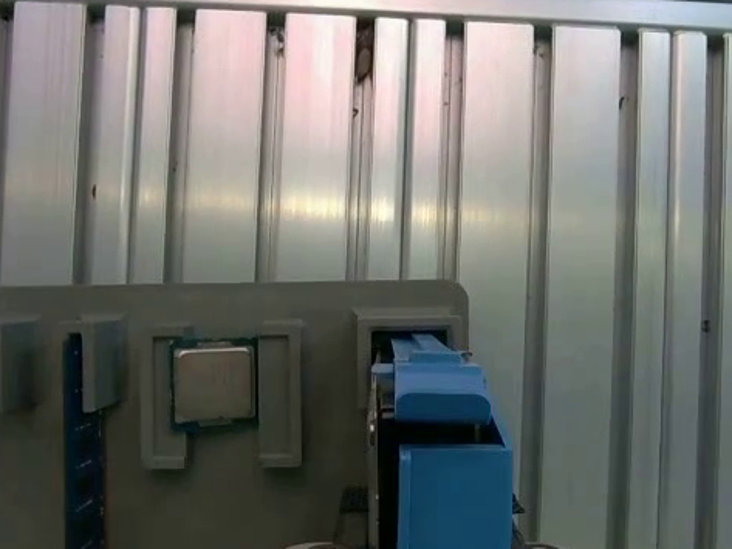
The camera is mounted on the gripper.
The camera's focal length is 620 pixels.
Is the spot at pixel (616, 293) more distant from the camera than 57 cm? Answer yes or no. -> no
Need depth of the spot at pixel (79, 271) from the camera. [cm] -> 27.4 cm
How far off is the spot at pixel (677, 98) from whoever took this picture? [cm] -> 27.5 cm
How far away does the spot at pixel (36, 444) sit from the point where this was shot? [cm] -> 26.1 cm
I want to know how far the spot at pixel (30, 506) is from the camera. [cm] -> 26.0 cm
